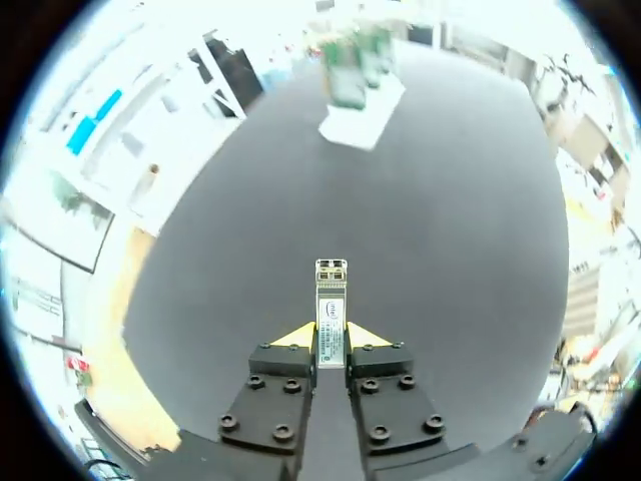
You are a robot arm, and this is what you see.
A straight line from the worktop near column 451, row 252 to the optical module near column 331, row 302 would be seventeen centimetres long.
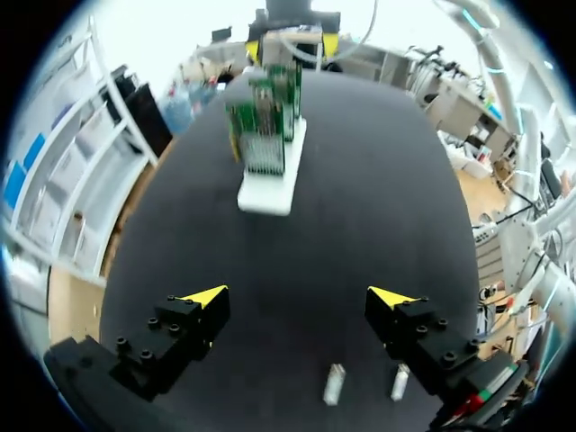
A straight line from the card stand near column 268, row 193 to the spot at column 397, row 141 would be thirty-two centimetres long.
